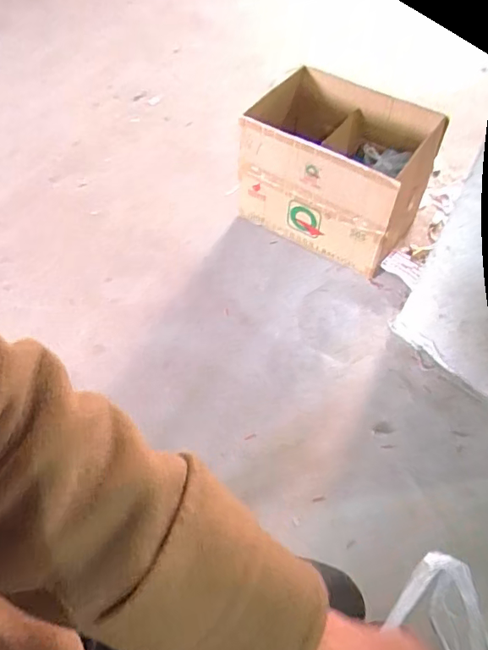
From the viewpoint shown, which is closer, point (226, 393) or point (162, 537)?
point (162, 537)

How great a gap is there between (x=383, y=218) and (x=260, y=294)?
1.054 feet

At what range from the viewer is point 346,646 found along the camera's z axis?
0.943 feet

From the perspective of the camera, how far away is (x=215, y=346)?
111.8cm

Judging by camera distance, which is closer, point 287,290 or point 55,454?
point 55,454

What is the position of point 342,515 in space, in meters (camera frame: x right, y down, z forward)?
(0.177, 0.342, 0.927)

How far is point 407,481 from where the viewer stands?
952mm

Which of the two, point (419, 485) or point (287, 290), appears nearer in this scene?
point (419, 485)

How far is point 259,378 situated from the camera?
1083 mm

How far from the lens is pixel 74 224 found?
51.37 inches

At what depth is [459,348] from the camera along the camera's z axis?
40.86 inches

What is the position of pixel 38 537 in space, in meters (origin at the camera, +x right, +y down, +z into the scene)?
(-0.094, 0.097, 0.236)

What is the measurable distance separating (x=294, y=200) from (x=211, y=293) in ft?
0.93

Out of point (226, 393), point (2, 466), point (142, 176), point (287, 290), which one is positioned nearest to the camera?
point (2, 466)

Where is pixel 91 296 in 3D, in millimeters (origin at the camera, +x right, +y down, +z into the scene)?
(-359, -67, 1214)

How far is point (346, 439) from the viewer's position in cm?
101.2

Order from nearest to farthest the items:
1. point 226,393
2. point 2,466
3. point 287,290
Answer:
point 2,466
point 226,393
point 287,290

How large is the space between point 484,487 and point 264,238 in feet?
2.37

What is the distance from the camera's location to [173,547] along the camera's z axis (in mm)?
260

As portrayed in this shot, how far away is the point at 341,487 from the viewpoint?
0.95 meters

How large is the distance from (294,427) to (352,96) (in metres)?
0.79

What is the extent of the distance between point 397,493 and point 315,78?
35.47 inches

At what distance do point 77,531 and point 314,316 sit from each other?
3.182 ft
